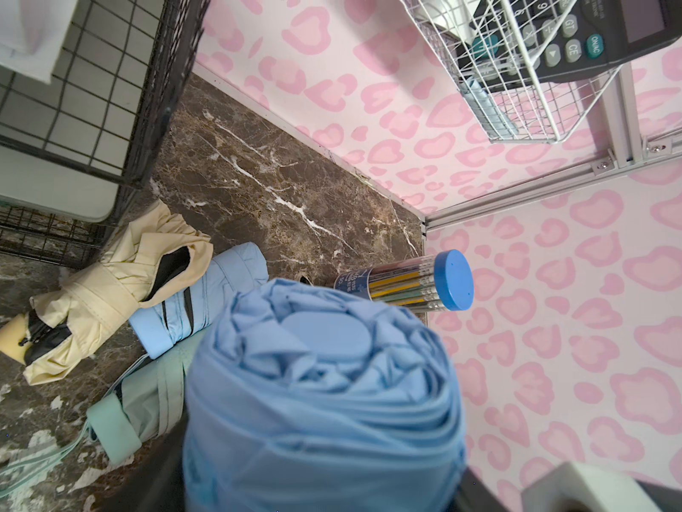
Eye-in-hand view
Q: The gripper tips — how far from the cream umbrella at column 117, row 284? A rough figure will do. Tell me briefly.
A: My estimate: 22 centimeters.
